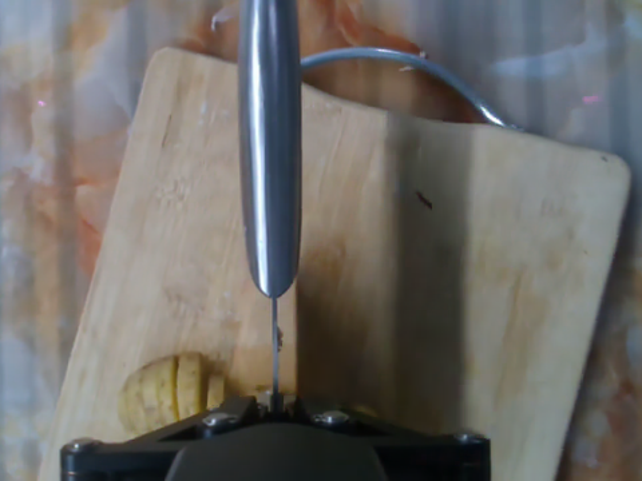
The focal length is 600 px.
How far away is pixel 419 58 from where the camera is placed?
0.986ft

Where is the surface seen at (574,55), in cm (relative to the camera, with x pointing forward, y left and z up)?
(30.5, -12.4, 9.1)

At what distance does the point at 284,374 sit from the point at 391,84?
0.499 feet

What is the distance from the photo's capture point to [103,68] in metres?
0.308

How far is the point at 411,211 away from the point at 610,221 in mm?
89

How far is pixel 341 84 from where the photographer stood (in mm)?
304

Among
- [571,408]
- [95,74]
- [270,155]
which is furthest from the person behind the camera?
[95,74]

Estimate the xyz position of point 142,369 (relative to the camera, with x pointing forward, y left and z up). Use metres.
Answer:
(0.283, 0.085, -0.061)

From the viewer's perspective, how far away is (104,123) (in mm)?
308

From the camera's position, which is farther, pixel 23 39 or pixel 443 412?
pixel 23 39

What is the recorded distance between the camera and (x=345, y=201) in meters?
0.288

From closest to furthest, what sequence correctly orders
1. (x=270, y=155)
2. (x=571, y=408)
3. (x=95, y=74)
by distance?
(x=270, y=155) → (x=571, y=408) → (x=95, y=74)

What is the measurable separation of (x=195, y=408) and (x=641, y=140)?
248 mm

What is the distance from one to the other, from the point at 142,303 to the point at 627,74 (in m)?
0.262

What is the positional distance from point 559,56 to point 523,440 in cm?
18.5

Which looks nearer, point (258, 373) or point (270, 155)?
point (270, 155)

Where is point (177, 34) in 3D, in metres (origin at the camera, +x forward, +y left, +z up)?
(0.307, 0.074, 0.106)

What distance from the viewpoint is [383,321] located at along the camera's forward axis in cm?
28.7

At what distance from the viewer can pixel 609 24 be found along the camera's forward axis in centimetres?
30.5

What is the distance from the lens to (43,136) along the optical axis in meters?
0.308

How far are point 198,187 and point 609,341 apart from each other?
0.213 metres

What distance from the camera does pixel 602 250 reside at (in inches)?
11.21

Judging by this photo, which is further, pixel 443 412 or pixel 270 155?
pixel 443 412
